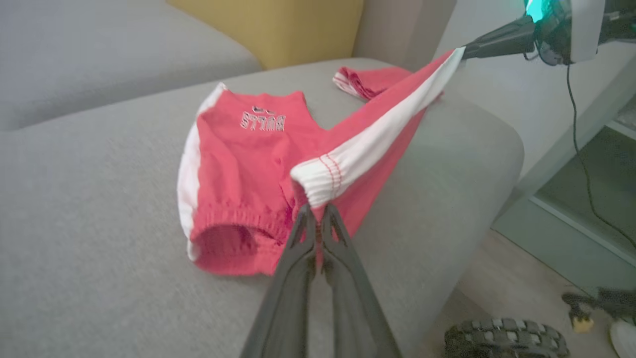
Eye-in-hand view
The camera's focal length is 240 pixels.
Of the surface at (318, 101) and the surface at (151, 46), which has the smaller depth?
Closer: the surface at (318, 101)
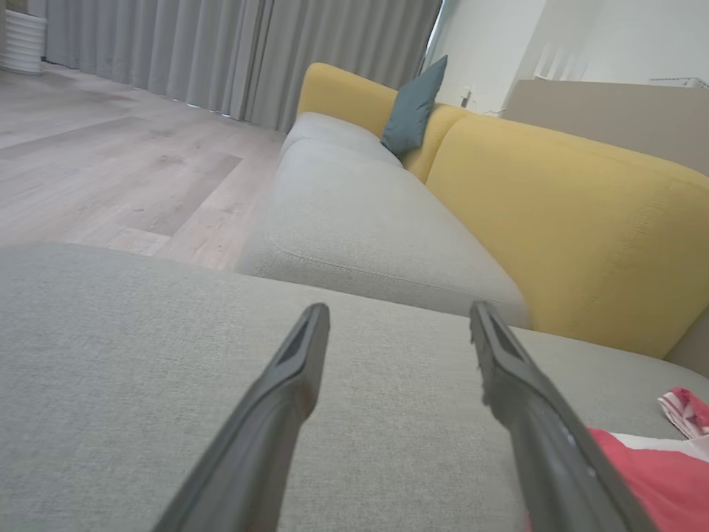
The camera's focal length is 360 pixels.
Of the surface at (545, 360) and the surface at (243, 430), which has the smaller depth?
Closer: the surface at (243, 430)
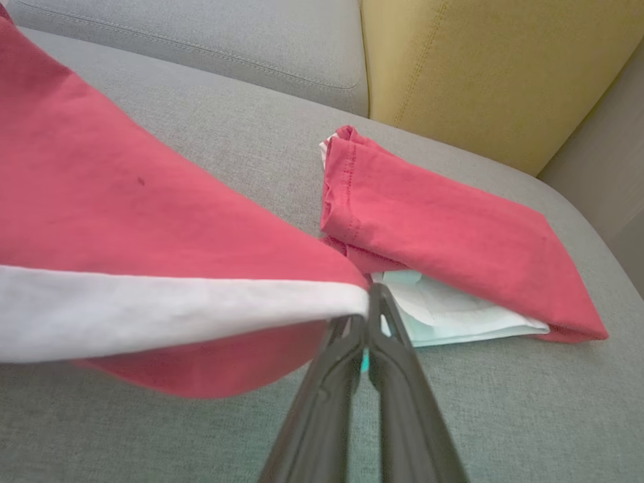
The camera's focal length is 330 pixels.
Of the surface at (310, 184) and the surface at (372, 417), which has the smaller depth?
Closer: the surface at (372, 417)
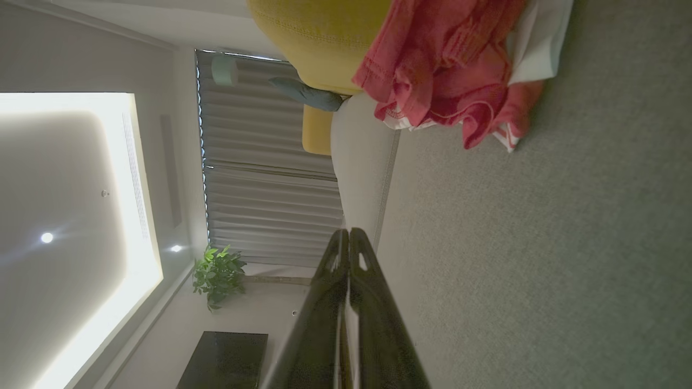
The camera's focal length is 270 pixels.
Of the surface at (178, 347) and the surface at (611, 209), which has the smaller depth?
Closer: the surface at (611, 209)
